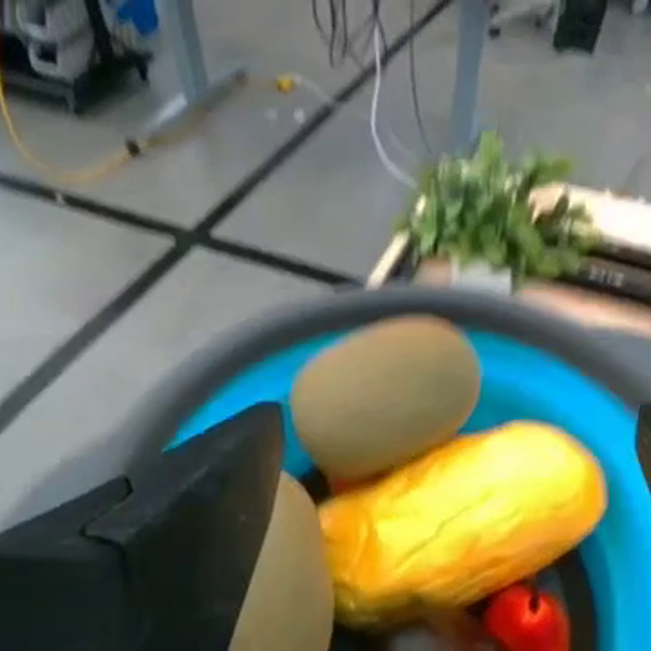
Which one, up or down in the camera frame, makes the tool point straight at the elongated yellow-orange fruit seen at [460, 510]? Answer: down
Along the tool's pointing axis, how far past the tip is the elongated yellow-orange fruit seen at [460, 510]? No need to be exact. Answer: 7cm
